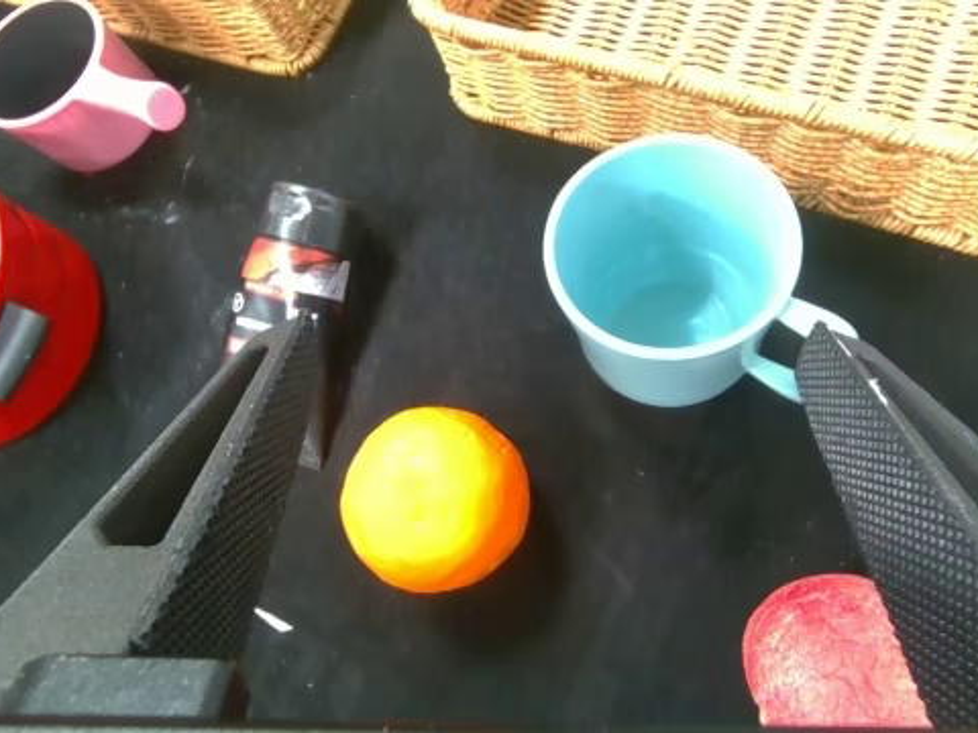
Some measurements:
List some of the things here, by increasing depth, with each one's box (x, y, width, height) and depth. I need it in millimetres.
- red fruit: [744, 574, 187, 153], 198 mm
- orange fruit: [340, 407, 190, 186], 233 mm
- light blue mug: [544, 134, 312, 273], 284 mm
- black cylindrical bottle: [226, 181, 124, 287], 308 mm

